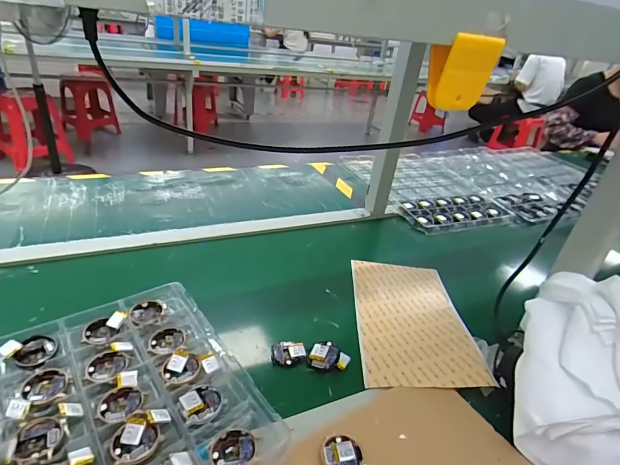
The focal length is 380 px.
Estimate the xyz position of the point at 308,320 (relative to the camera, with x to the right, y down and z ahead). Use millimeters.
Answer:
(-3, 137, 591)

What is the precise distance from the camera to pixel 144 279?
0.65m

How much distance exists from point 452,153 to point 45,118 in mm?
2293

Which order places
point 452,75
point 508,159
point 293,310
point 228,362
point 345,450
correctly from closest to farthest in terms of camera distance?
point 452,75, point 345,450, point 228,362, point 293,310, point 508,159

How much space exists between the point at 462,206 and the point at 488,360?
56.3 centimetres

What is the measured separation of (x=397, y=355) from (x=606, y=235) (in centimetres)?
30.9

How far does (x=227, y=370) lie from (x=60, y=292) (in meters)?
0.35

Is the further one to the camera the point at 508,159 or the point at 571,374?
the point at 508,159

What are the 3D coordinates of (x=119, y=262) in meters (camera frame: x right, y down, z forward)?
(-0.325, 0.052, 0.652)

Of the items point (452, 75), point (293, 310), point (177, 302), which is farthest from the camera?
point (293, 310)

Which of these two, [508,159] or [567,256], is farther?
[508,159]

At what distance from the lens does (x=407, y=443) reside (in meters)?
0.42

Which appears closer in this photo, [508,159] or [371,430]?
[371,430]

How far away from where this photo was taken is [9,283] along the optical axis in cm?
59.0

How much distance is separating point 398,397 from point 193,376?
247 mm

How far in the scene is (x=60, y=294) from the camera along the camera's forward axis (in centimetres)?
61.4

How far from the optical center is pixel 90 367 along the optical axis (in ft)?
1.46

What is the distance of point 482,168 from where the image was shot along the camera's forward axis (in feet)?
4.27

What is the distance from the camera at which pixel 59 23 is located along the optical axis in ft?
6.34

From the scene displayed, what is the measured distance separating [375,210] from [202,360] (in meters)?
0.57

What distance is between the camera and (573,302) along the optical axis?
44.8 centimetres

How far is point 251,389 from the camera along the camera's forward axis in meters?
0.43

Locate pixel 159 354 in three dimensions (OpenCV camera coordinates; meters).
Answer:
(-0.184, 0.149, 0.466)
